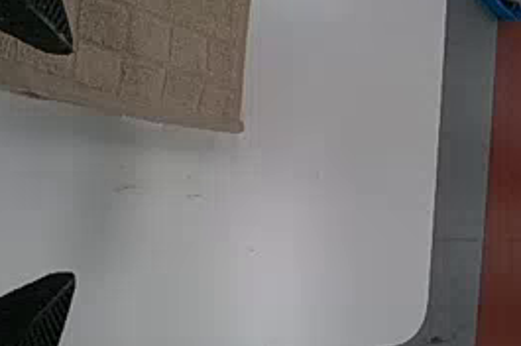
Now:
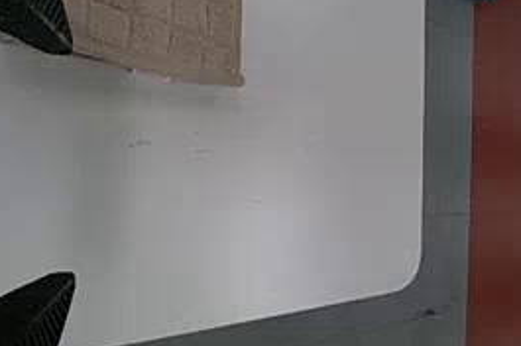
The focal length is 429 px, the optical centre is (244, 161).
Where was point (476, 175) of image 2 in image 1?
[492, 201]
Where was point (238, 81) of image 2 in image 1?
[237, 127]
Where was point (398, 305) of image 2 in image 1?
hidden
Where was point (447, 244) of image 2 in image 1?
[458, 271]
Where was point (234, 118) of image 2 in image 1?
[232, 164]
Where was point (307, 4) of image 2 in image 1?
[317, 43]
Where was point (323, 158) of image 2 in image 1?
[326, 205]
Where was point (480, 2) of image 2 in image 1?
[504, 24]
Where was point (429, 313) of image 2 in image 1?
[436, 340]
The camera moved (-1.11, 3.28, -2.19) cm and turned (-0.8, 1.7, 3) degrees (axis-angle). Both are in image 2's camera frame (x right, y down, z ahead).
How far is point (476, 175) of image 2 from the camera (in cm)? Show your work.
Match in image 1: (492, 201)
Lens distortion: small
With the camera's turn undone = (492, 201) rotated by (0.8, -1.7, -3) degrees = (477, 182)
Shift in y = 182 − 175 = 7 px, too small to triangulate
Depth ≈ 203.9 cm
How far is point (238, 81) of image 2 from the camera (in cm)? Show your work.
Match in image 1: (237, 127)
Lens distortion: small
With the camera's turn undone = (237, 127) rotated by (0.8, -1.7, -3) degrees = (222, 122)
Shift in y = 122 − 81 = 41 px
Pixels from centre = 122 − 161 = -39 px
Depth = (focal length × move down − pixels from centre × move ahead) ÷ shift = (429 × 3.28 − (-39) × (-2.19)) ÷ 41 = (1407.12 − 85.41) ÷ 41 = 1321.71 ÷ 41 = 32.2 cm
